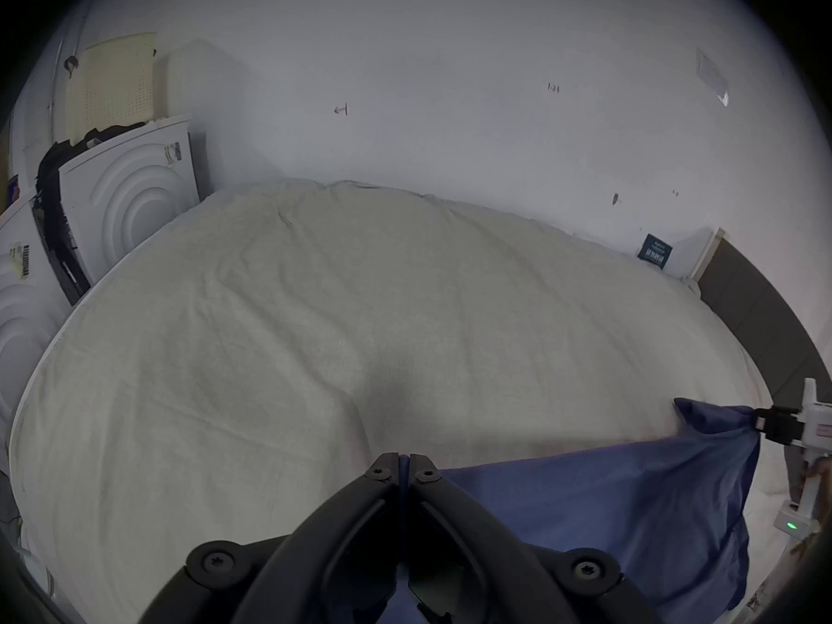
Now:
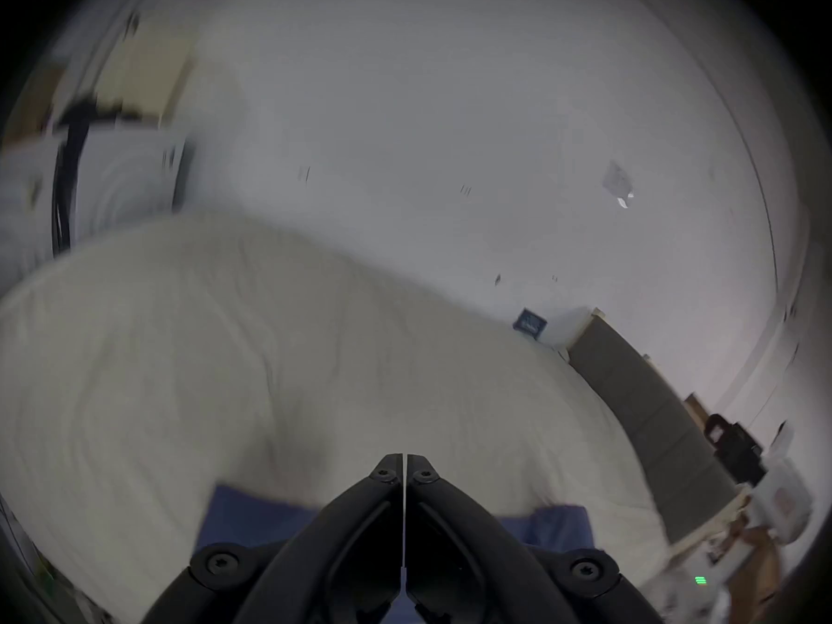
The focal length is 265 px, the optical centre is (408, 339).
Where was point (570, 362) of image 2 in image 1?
[701, 297]
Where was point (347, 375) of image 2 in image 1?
[492, 395]
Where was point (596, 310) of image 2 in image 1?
[721, 232]
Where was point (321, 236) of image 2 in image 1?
[387, 181]
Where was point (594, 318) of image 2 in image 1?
[721, 242]
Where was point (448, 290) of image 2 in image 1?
[560, 219]
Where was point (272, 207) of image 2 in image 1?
[316, 164]
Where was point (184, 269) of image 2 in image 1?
[203, 273]
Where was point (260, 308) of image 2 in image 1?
[322, 300]
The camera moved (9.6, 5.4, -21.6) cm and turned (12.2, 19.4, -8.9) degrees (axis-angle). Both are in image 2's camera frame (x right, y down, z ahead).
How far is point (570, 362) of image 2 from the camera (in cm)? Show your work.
In image 1: (701, 297)
Lens distortion: too large to triangulate
Estimated depth ≈ 123.5 cm
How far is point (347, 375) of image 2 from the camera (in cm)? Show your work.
In image 1: (492, 395)
Lens distortion: small
With the camera's turn undone = (492, 395) rotated by (-12.2, -19.4, 8.9) degrees = (388, 460)
Disparity in y = 460 − 375 = 85 px
Pixels from centre = 460 − 339 = 121 px
Depth = (focal length × move down − pixels from centre × move ahead) / disparity = (265 × 5.4 − 121 × (-21.6)) / 85 = (1431 − (-2613.6)) / 85 = 4044.6 / 85 = 47.6 cm
